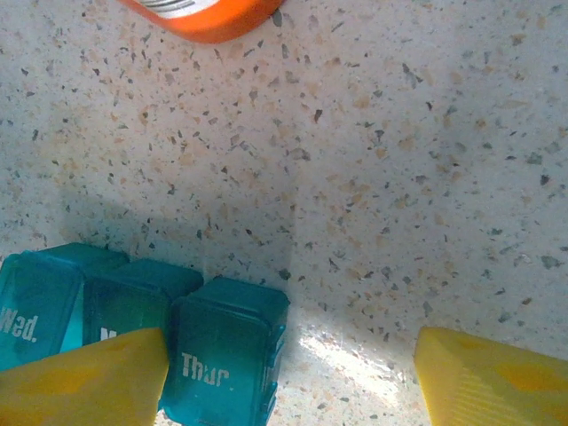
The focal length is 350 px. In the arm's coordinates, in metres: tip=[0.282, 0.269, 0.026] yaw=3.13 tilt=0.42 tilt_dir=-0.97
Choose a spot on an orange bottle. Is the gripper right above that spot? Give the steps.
Orange bottle: pixel (206, 21)
Spot straight below the gripper: (294, 338)
Error right in the image ≈ -0.020 m
Error up in the image ≈ 0.083 m
Image right, in the arm's axes = (cos(yaw), sin(yaw)) = (cos(3.13), sin(3.13)) = (-1.000, 0.012)
Image up, in the arm's axes = (-sin(yaw), cos(yaw)) = (-0.012, -1.000)
Move = error right × image right + error up × image up = -0.020 × (-1.000, 0.012) + 0.083 × (-0.012, -1.000) = (0.019, -0.083) m
Goal = tip + move = (0.282, 0.269) + (0.019, -0.083) = (0.301, 0.186) m
Length of the move = √(0.019² + (-0.083)²) = 0.085 m
Lined up (within 0.02 m)? 0.085 ≥ 0.02, so no
